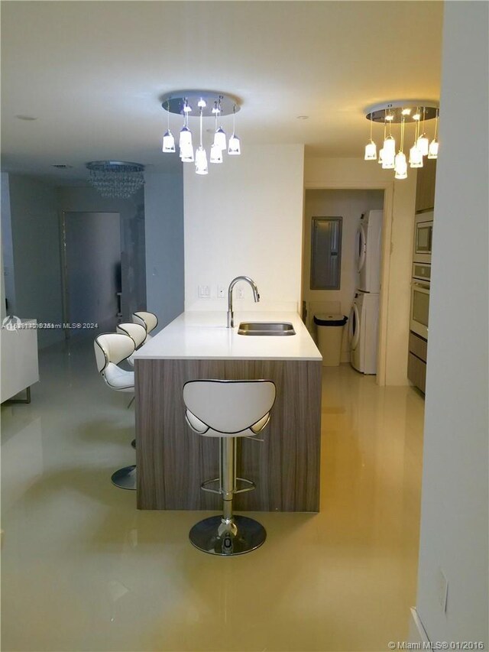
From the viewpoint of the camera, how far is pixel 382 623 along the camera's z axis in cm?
217

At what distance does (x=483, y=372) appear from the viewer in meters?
1.28

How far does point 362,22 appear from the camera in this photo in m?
2.04

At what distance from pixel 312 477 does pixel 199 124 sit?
2563mm

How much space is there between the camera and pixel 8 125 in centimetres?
388

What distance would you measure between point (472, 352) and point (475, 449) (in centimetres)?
24

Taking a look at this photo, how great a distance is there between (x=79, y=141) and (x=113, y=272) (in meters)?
3.22

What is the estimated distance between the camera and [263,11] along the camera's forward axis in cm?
196

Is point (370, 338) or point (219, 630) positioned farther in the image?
point (370, 338)

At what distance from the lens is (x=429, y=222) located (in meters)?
5.02

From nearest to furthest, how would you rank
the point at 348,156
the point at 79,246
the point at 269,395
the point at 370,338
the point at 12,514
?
the point at 269,395 → the point at 12,514 → the point at 348,156 → the point at 370,338 → the point at 79,246

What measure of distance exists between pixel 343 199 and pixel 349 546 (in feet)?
16.6

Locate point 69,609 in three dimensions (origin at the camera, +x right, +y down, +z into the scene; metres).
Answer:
(-0.74, 1.20, 2.24)

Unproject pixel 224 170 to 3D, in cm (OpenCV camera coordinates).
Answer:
(-17, -134, 457)

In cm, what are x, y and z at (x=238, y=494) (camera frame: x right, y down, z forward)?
(-3, 99, 311)

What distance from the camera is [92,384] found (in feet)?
19.1

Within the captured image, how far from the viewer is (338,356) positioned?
22.3 feet

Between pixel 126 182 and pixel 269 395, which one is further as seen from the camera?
pixel 126 182

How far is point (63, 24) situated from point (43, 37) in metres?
0.19

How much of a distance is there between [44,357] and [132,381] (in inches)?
158

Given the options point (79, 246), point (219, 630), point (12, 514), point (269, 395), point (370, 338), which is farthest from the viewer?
point (79, 246)

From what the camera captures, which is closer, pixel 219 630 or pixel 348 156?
pixel 219 630

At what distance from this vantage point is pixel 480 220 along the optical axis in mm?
1305
